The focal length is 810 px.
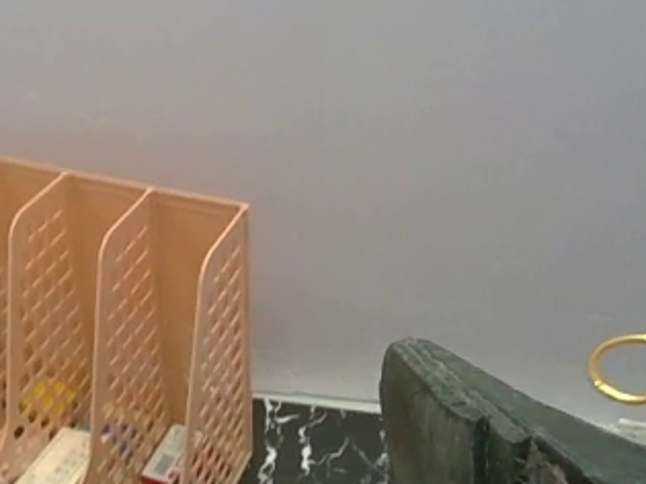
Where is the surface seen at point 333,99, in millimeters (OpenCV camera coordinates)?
(7, -119, 687)

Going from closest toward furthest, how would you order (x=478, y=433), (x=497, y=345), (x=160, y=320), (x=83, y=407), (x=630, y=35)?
(x=478, y=433) → (x=630, y=35) → (x=160, y=320) → (x=83, y=407) → (x=497, y=345)

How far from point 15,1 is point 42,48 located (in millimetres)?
45

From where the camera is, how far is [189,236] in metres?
0.637

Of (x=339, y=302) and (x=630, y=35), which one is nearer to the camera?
(x=630, y=35)

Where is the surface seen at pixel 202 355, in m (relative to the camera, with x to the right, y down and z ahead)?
(-0.089, 0.083, 0.582)

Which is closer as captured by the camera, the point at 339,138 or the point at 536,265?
the point at 339,138

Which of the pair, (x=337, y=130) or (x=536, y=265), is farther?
(x=536, y=265)

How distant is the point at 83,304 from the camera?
2.326ft

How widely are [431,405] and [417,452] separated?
0.041 ft

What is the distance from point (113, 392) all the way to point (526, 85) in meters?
0.406

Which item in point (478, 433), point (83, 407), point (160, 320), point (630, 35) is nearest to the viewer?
point (478, 433)

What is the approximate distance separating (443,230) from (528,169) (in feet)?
0.292

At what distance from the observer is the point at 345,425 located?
798 mm

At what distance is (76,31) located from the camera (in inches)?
26.60

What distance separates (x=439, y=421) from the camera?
122 mm

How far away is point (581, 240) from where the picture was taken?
2.409 ft

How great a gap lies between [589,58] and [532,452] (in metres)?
0.603

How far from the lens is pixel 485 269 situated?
2.493 ft

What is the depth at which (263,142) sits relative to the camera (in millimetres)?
714

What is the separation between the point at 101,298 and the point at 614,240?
43.6 centimetres

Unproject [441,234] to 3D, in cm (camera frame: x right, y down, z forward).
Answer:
(10.3, -0.6, 74.5)

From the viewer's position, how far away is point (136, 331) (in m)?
0.648
